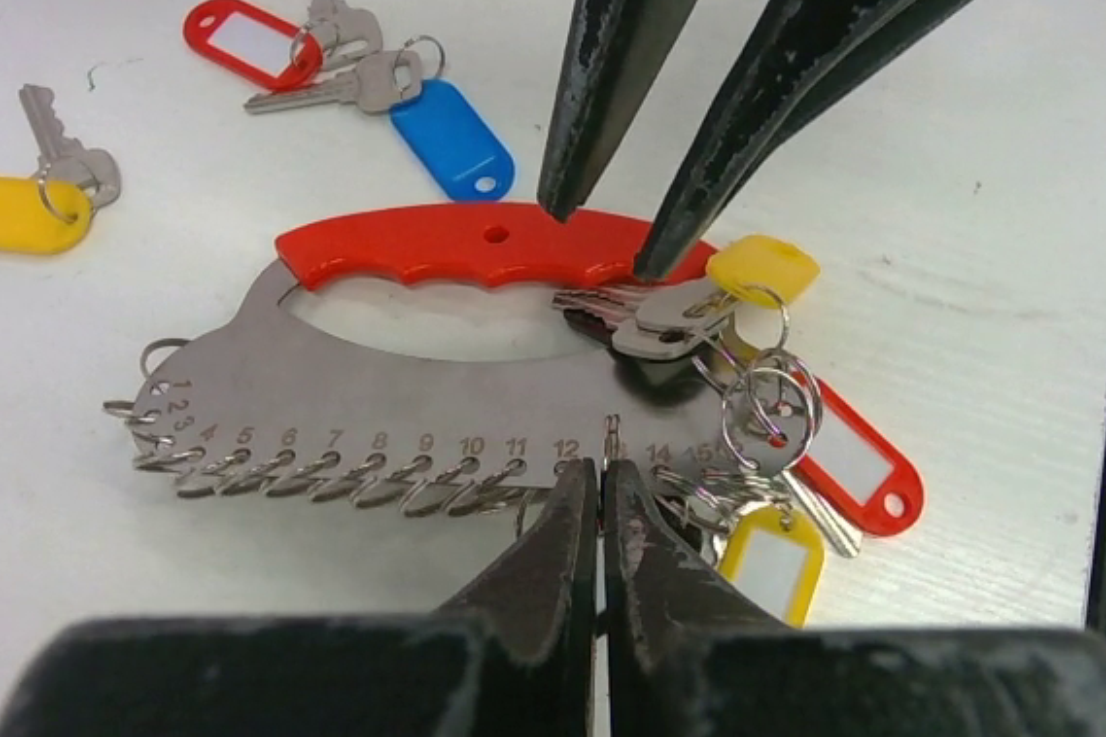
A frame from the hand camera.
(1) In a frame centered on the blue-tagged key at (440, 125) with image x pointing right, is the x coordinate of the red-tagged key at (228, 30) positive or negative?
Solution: negative
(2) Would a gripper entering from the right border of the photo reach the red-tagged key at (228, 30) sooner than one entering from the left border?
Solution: no
